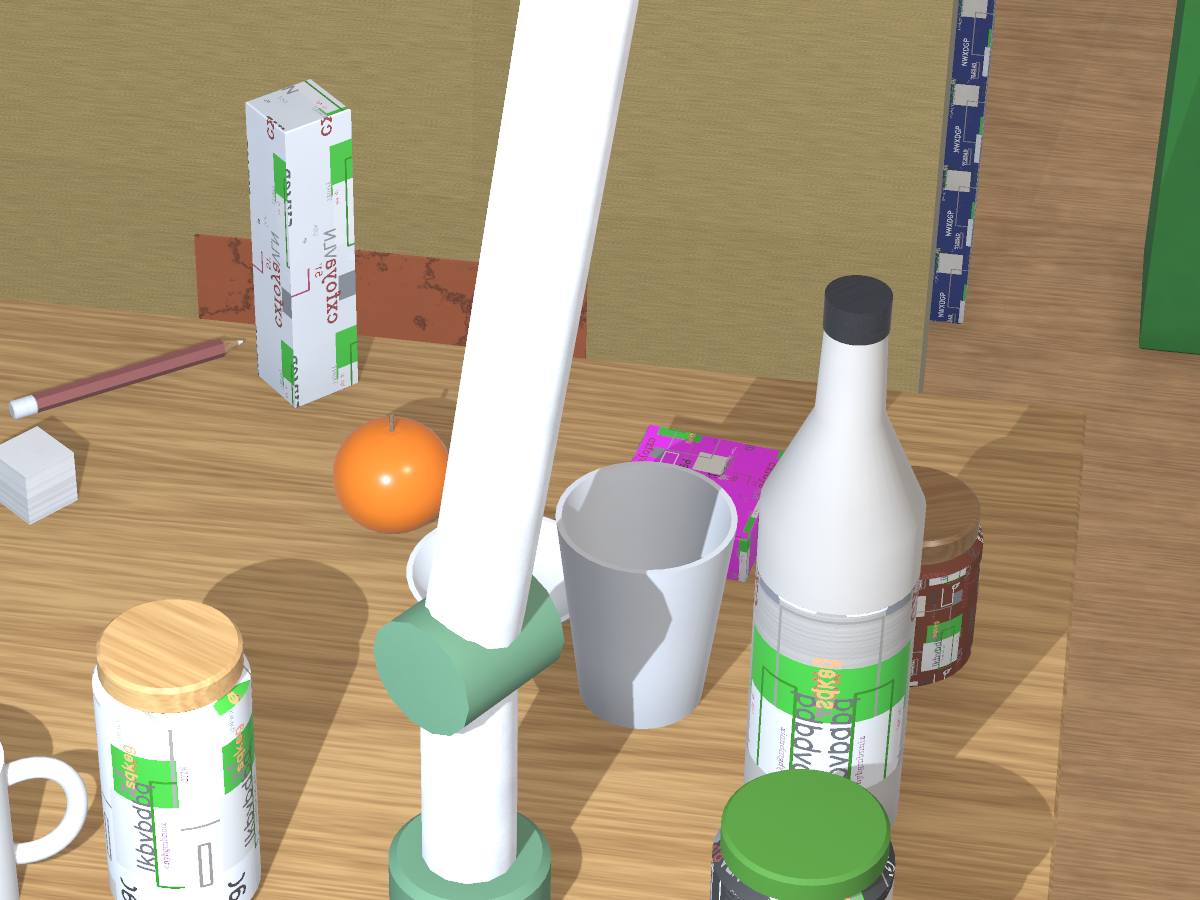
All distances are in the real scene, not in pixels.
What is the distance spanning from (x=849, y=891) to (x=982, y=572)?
1.226 ft

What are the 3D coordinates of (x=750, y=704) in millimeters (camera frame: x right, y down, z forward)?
(72, 121, 1708)

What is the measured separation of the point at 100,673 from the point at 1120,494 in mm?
1815

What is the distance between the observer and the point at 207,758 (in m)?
1.61

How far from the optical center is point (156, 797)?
5.313 feet

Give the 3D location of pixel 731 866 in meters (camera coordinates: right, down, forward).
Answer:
(0.058, 0.182, 1.573)

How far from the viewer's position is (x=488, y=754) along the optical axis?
5.278ft

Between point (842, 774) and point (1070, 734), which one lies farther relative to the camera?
point (1070, 734)

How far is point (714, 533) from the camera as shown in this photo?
1781 millimetres

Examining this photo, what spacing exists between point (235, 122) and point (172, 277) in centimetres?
18.0

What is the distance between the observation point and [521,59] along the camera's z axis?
136.0 centimetres

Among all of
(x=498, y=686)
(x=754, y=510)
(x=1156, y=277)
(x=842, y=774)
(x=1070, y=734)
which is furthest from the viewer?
(x=1156, y=277)

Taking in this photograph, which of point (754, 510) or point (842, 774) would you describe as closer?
point (842, 774)

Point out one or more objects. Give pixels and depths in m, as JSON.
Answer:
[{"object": "block", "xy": [36, 475], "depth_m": 1.903}, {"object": "bottle", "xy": [838, 569], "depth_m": 1.618}]

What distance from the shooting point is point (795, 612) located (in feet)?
5.38

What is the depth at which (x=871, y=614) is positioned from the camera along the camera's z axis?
163.7 centimetres

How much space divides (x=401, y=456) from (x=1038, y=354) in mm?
1658

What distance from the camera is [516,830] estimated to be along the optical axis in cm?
166.3
